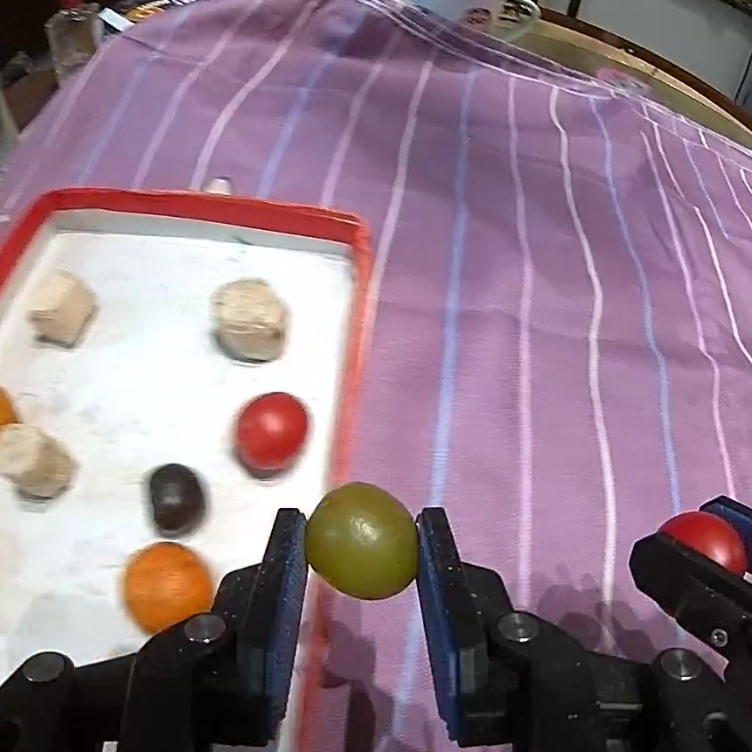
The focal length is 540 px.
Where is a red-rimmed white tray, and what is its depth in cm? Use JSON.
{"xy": [355, 320], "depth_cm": 25.1}
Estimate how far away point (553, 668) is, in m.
0.066
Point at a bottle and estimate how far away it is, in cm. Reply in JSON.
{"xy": [72, 23], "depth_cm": 39.9}
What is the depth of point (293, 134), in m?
0.336
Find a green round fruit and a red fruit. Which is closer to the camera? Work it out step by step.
Green round fruit: pixel (362, 539), depth ≈ 10.6 cm
Red fruit: pixel (273, 432), depth ≈ 20.7 cm
Compare the depths: 10.6 < 20.7
Closer: green round fruit
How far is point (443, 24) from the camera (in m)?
0.414
